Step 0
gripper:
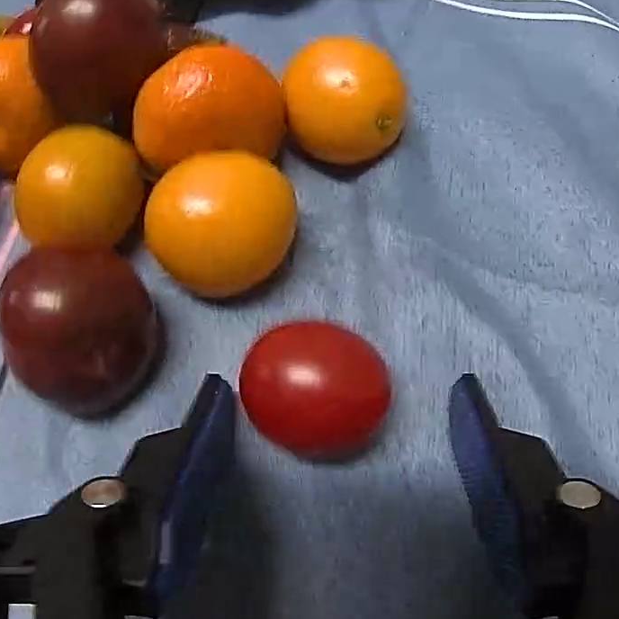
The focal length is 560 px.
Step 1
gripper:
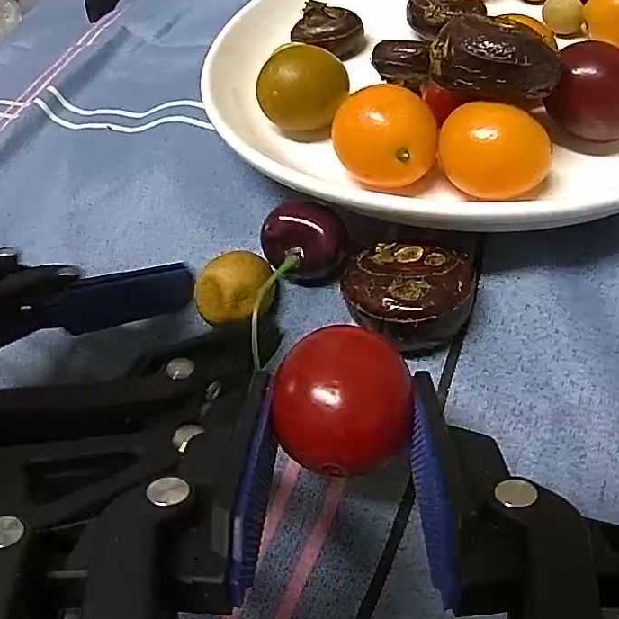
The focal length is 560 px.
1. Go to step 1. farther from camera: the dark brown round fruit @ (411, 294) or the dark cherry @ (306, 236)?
dark cherry
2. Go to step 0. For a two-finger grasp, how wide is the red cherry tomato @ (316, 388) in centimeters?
3.1
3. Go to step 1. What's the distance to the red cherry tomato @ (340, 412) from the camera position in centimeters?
10.7
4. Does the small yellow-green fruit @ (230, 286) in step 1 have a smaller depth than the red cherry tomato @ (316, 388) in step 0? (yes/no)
no
